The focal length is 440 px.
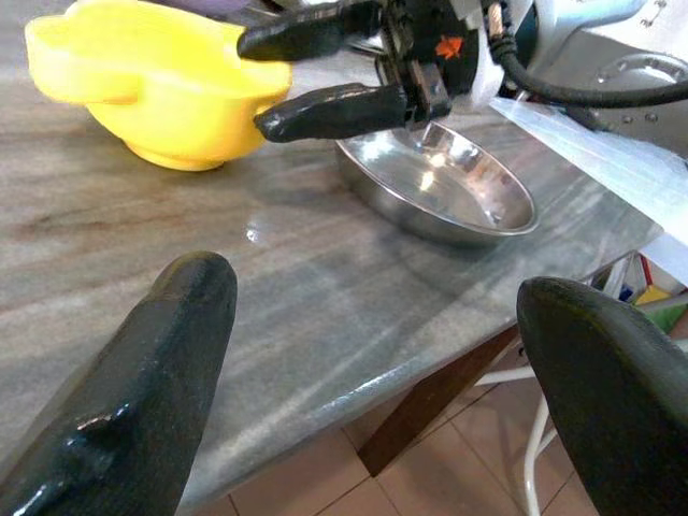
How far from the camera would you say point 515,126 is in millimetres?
588

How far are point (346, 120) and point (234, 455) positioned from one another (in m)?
0.146

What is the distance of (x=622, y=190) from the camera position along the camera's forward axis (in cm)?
57.3

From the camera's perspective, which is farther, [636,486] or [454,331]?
[454,331]

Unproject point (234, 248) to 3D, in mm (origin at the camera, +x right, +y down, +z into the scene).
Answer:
(-54, -5, 205)

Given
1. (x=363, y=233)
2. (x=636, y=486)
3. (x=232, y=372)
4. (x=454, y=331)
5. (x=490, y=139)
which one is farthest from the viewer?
(x=490, y=139)

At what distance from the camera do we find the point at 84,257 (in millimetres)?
169

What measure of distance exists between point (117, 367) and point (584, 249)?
1.274 ft

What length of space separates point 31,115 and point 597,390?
267 mm

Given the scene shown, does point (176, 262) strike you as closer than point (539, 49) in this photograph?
Yes

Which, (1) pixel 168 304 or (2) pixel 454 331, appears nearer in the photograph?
(1) pixel 168 304

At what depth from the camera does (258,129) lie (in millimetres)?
204

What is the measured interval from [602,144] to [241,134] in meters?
0.770

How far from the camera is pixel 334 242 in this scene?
23.9 cm

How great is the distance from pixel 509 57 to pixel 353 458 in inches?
35.13

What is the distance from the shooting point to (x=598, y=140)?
78.7cm

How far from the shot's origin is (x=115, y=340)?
66 millimetres

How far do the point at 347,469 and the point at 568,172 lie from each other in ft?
2.302

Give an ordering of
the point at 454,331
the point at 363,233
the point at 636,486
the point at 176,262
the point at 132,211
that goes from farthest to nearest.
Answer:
the point at 363,233
the point at 454,331
the point at 132,211
the point at 176,262
the point at 636,486

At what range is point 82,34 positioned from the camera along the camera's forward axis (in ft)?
0.649

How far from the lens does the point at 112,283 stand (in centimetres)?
16.6

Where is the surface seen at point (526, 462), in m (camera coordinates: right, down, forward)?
(0.432, 0.495, 1.053)

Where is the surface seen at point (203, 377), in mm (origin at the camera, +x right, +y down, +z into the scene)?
(-26, 21, 77)
